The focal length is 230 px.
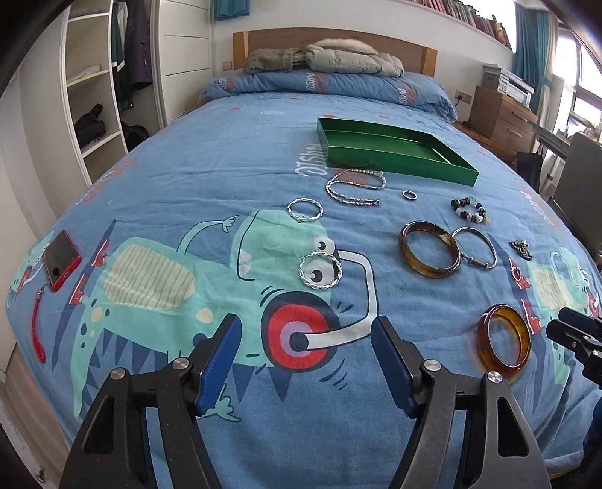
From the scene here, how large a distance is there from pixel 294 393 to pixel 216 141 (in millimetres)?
505

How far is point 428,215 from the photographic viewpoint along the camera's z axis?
10.67 inches

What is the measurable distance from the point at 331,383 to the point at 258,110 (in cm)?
81.6

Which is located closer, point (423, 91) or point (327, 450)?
point (327, 450)

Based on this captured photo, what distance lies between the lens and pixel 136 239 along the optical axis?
0.24 m

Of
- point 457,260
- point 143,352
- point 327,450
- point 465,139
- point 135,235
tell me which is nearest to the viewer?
point 327,450

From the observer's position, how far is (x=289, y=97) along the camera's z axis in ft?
3.04

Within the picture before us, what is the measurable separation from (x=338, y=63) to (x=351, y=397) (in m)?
1.44

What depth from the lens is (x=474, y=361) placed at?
14.8 cm

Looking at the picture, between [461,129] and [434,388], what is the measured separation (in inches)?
74.66

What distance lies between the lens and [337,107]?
30.48 inches

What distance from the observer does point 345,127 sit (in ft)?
1.58

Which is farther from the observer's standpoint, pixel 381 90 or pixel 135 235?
pixel 381 90

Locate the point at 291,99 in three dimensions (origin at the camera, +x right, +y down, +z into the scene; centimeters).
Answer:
(-6.7, -69.4, 85.9)

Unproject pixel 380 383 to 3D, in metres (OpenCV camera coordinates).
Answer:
(0.055, 0.093, 0.145)

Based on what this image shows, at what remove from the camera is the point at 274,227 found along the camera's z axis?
0.811ft

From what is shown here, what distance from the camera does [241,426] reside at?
123 mm
